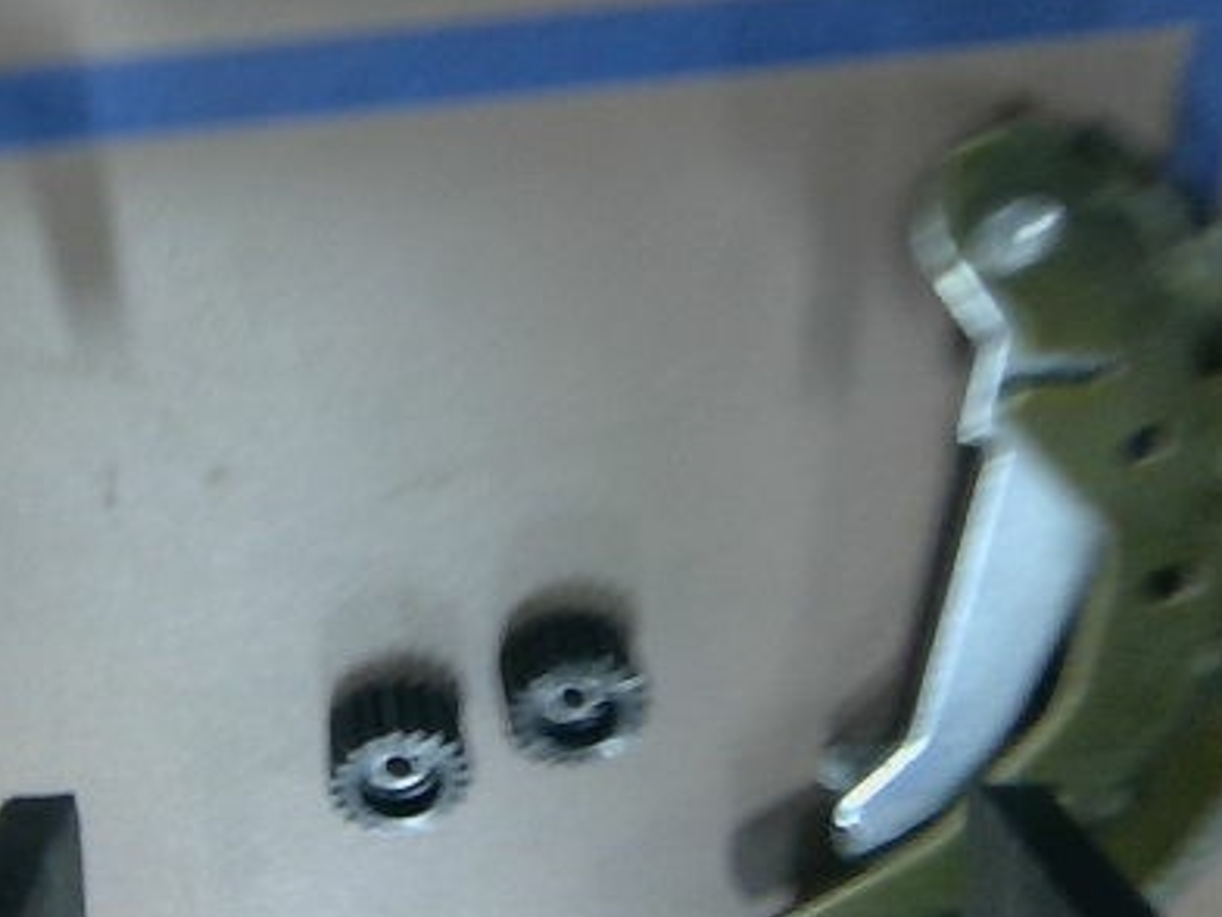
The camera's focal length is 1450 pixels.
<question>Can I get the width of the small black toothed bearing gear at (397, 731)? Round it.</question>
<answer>2 cm</answer>
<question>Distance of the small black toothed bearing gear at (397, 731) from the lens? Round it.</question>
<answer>21 cm</answer>
